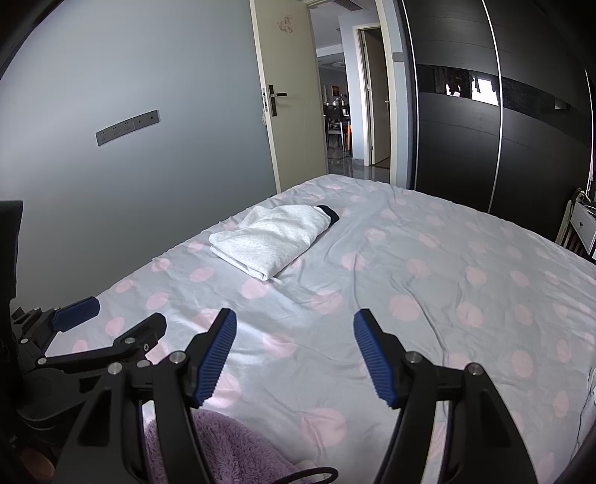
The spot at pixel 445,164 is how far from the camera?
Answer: Approximately 148 centimeters.
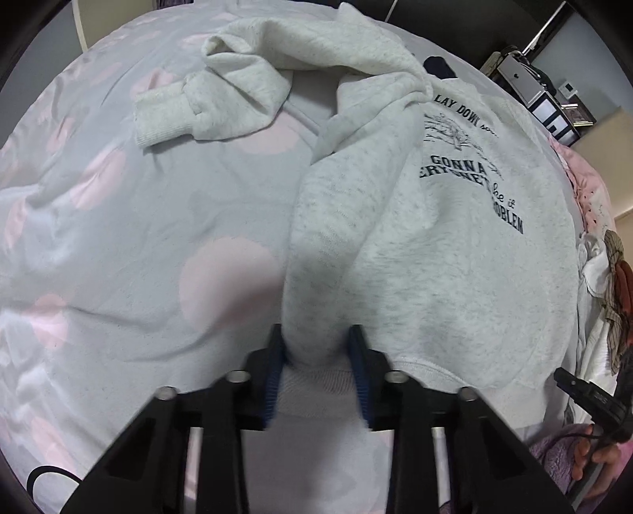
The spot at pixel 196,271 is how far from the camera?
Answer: Approximately 16 centimeters.
